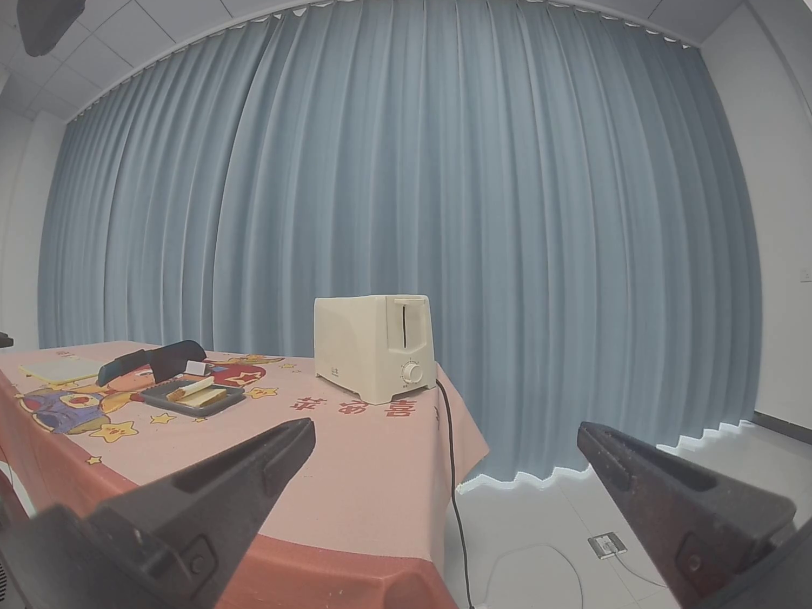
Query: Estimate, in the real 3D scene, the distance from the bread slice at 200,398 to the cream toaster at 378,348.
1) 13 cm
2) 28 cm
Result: 2
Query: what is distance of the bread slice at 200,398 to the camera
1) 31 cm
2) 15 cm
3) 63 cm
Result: 1
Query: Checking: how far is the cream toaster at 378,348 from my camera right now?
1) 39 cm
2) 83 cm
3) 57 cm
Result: 1
